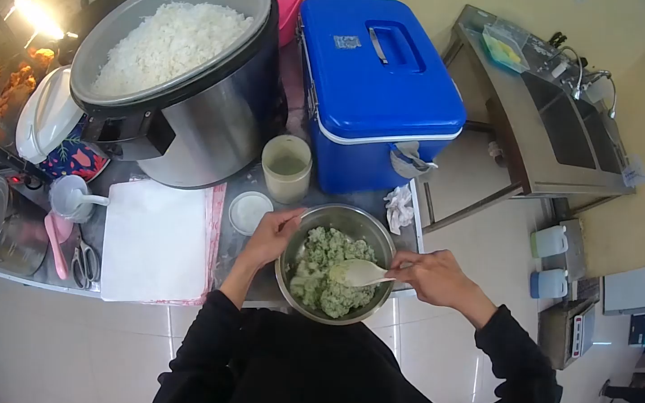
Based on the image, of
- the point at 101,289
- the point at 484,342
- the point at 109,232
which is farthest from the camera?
the point at 109,232

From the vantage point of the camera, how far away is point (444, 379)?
155.7 cm

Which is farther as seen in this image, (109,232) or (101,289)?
(109,232)

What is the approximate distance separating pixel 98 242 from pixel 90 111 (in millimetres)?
361

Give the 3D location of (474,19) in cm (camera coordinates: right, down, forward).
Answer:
(64.6, -75.0, 83.7)

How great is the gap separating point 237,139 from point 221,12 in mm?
260

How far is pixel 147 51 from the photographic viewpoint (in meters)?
0.353

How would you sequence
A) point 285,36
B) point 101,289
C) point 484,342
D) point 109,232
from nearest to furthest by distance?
point 484,342 < point 101,289 < point 109,232 < point 285,36

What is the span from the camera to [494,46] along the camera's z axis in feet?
2.716

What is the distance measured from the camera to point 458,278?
1.170 feet

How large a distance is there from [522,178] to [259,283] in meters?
0.806

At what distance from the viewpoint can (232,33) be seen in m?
0.391

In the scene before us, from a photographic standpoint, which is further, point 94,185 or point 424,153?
point 94,185

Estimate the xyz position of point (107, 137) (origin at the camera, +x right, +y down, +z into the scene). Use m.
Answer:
(-0.265, -0.083, 0.263)

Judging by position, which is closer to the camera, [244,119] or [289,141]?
[244,119]

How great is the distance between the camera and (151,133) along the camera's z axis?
28.2 centimetres

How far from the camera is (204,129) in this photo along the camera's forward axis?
0.451 metres

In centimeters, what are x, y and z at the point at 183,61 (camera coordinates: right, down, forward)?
(-20.7, -21.6, 34.5)

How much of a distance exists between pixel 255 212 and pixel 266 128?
0.172 metres

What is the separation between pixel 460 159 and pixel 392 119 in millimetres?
1482

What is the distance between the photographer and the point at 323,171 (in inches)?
23.23

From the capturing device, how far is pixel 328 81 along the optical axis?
0.358m

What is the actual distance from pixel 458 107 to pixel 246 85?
0.333m
